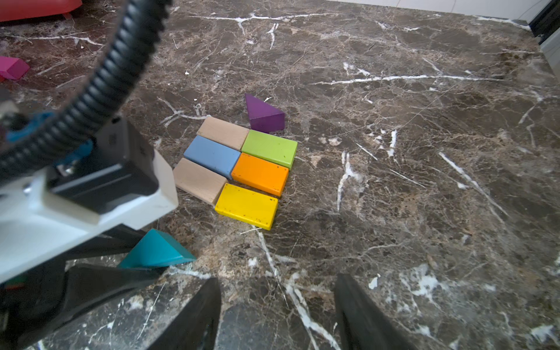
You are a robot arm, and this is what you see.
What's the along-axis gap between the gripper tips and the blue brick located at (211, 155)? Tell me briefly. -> About 14.6 centimeters, forward only.
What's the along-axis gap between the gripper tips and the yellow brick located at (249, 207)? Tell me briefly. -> About 10.0 centimeters, forward only.
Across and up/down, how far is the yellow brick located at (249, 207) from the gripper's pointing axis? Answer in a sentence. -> The gripper should go 3.1 centimeters to the left and 2.9 centimeters down.
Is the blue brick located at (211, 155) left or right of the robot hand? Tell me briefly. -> left
